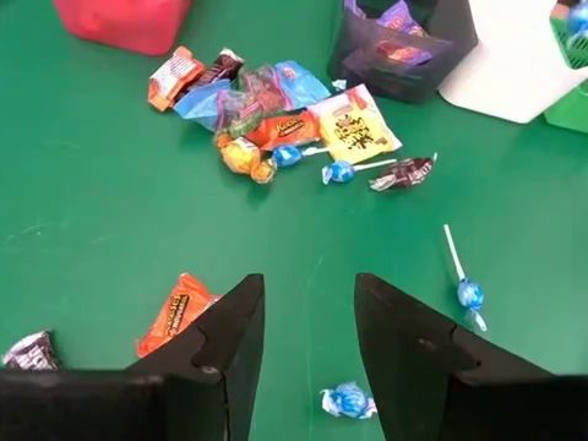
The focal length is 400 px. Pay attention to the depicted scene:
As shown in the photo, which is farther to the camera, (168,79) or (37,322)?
(168,79)

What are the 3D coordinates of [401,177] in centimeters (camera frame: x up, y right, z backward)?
(4.0, 9.8, -37.8)

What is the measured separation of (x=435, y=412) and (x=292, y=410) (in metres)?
0.227

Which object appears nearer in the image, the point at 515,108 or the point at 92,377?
the point at 92,377

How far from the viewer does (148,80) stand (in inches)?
15.17

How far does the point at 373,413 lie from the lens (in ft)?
0.920

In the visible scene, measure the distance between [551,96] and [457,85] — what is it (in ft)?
0.327

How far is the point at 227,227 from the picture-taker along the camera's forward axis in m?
0.325

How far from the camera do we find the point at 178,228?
0.313 m

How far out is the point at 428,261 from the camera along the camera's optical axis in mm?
360

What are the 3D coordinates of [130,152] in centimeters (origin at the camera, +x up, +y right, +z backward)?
(6.0, -14.4, -33.7)

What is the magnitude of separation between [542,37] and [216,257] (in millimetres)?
502

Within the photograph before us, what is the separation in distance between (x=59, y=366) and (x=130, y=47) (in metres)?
0.317

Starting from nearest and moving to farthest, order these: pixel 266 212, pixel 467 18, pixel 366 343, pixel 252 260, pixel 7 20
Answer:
pixel 366 343
pixel 252 260
pixel 266 212
pixel 7 20
pixel 467 18

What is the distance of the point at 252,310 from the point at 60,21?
1.502 ft

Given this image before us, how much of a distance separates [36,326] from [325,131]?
295 mm

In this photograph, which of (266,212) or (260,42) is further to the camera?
(260,42)

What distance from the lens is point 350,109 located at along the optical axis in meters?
0.409

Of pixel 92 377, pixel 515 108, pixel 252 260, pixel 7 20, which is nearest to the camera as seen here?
pixel 92 377

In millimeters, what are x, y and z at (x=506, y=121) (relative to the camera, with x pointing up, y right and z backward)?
(118, 252, -496)

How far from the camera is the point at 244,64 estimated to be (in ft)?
1.375

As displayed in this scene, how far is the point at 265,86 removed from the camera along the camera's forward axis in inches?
16.02

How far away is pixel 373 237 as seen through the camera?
358 mm
